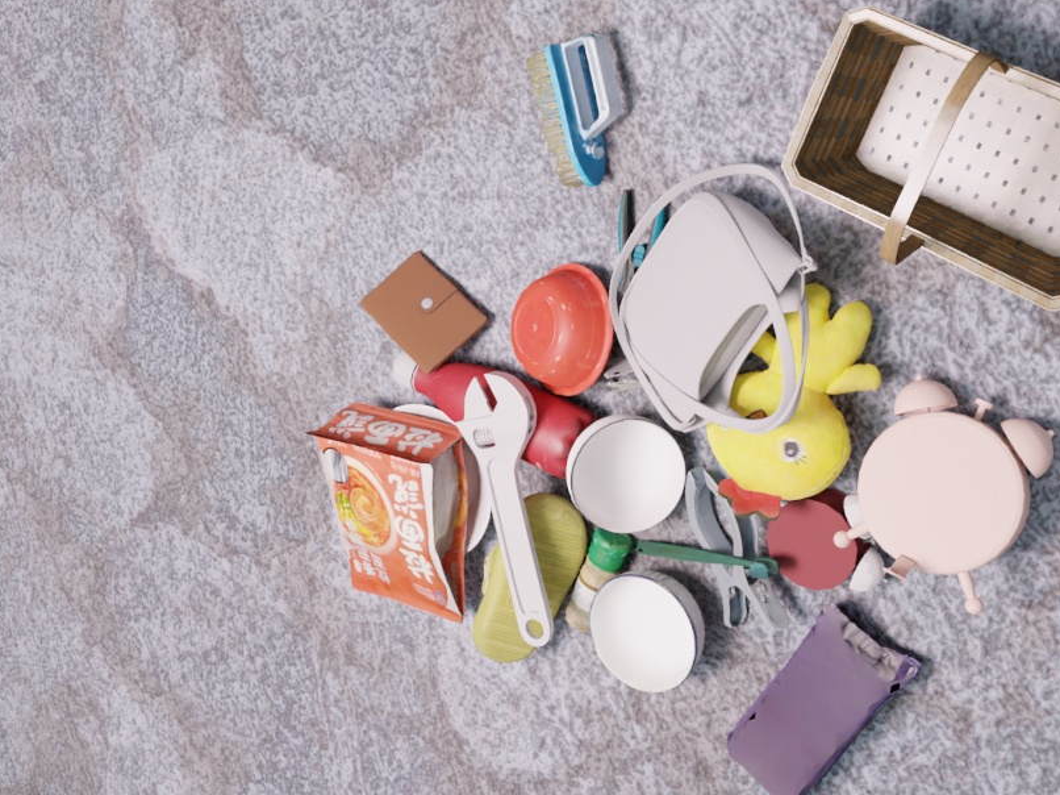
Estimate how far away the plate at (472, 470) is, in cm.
132.0
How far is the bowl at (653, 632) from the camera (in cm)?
118.2
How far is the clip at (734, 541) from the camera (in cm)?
114.1
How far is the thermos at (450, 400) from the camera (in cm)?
124.0
